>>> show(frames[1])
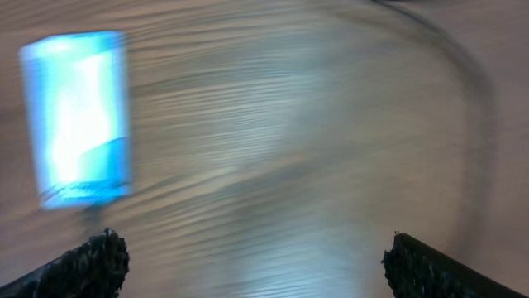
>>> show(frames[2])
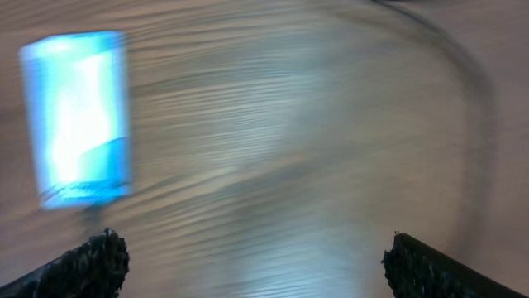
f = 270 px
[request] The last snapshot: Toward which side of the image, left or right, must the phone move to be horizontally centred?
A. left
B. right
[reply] B
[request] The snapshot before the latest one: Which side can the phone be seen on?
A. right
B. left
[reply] B
